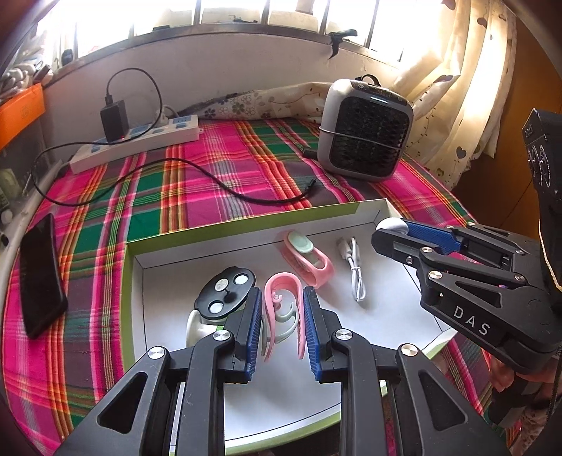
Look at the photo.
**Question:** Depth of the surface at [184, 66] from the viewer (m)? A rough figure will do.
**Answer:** Maybe 0.30 m.

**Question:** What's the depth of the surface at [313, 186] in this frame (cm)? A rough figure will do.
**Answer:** It's 26 cm away.

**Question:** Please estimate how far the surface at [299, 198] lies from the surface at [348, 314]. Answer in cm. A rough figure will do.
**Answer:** Looks like 13 cm.

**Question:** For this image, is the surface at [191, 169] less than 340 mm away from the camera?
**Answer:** Yes

